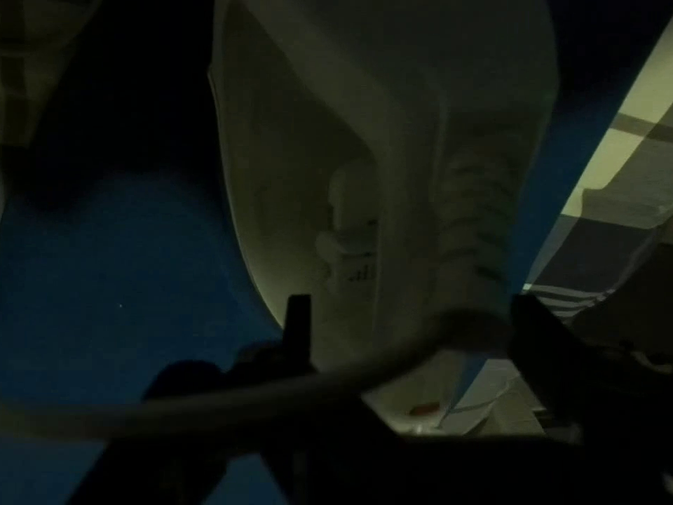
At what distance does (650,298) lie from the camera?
169.7cm

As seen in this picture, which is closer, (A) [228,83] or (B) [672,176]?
(A) [228,83]

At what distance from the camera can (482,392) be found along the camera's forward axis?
0.474 m

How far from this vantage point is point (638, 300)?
5.542ft

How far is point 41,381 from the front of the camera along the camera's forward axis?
31.8cm

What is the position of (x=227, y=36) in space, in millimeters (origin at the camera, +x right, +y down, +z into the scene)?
(-44, -88, 208)

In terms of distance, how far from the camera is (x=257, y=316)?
32.5cm

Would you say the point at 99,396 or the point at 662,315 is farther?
the point at 662,315

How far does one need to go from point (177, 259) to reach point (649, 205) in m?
0.312

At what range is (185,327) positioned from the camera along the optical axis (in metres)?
0.317

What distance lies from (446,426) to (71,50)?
1.463 feet

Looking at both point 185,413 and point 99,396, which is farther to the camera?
point 99,396

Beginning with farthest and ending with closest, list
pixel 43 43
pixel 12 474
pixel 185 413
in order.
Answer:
pixel 12 474
pixel 43 43
pixel 185 413

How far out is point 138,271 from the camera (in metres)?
0.284

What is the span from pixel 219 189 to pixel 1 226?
108 millimetres

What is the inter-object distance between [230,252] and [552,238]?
21.6cm

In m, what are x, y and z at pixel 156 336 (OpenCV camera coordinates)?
(-0.112, 0.052, 0.316)

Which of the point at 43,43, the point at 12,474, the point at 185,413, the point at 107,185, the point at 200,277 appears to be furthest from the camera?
the point at 12,474

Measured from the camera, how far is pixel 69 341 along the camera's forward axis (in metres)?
0.303

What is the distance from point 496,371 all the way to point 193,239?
0.985ft

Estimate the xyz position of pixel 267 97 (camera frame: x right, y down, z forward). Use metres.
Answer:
(-0.030, -0.068, 0.225)

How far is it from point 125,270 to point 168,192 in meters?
0.057

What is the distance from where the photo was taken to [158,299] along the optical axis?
300 millimetres
